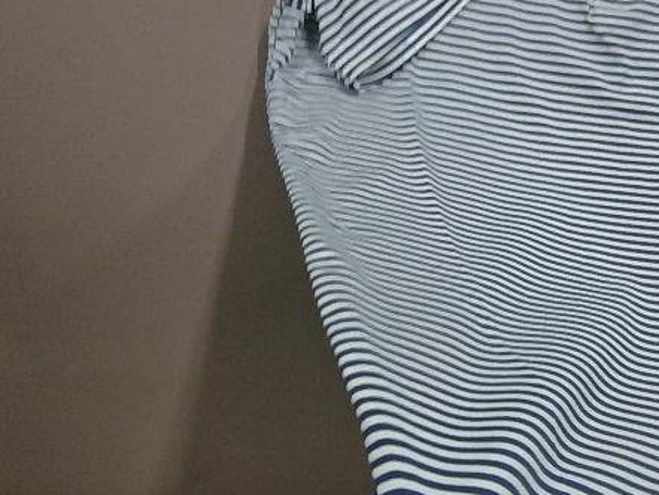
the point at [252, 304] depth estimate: 40.1 cm
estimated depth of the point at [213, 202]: 40.6 cm
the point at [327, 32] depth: 41.5 cm
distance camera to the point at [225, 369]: 39.6 cm
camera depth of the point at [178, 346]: 39.5 cm
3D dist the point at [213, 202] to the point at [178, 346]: 8.5 cm
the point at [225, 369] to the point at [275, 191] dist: 10.6 cm
